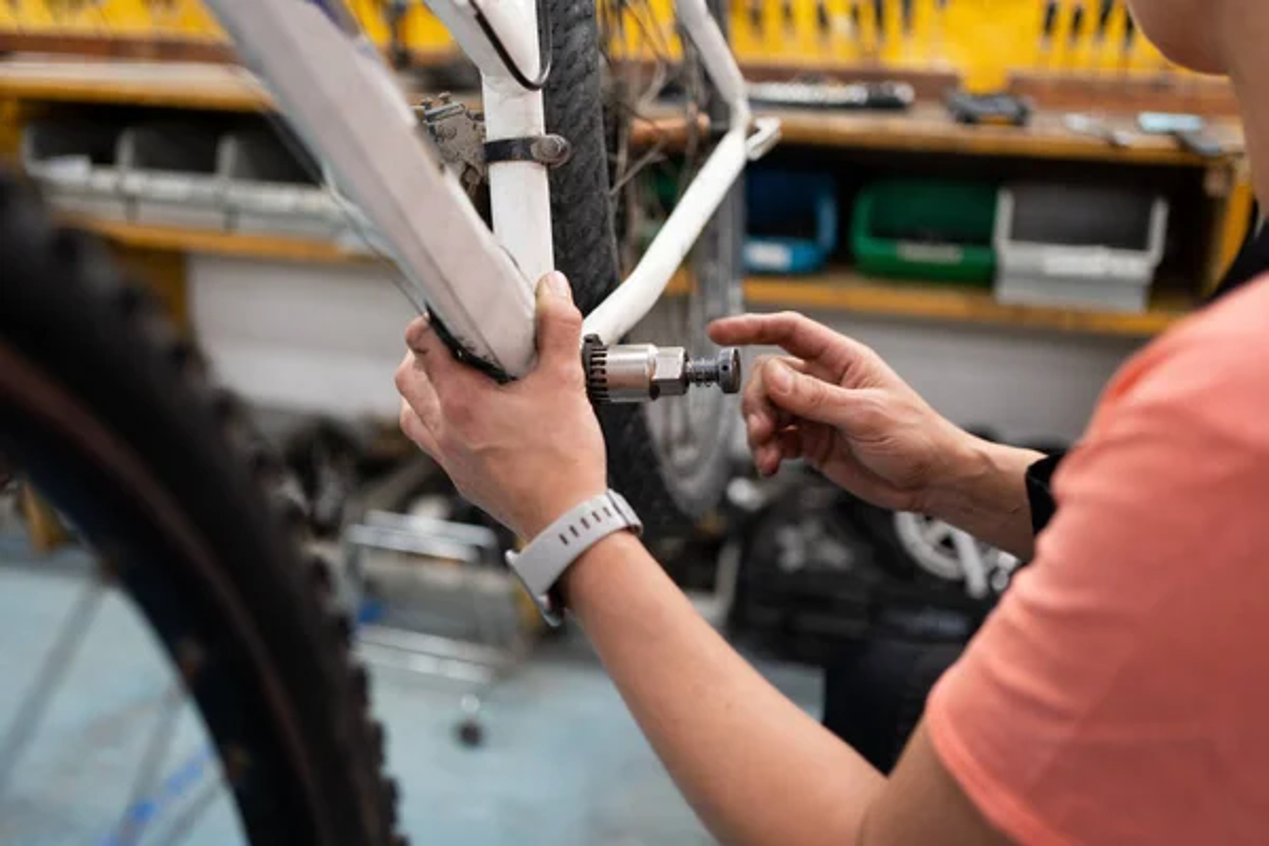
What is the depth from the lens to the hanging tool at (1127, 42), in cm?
161.7
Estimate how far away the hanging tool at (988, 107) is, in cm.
143.4
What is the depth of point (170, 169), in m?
1.78
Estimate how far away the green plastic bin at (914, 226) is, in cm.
157.8
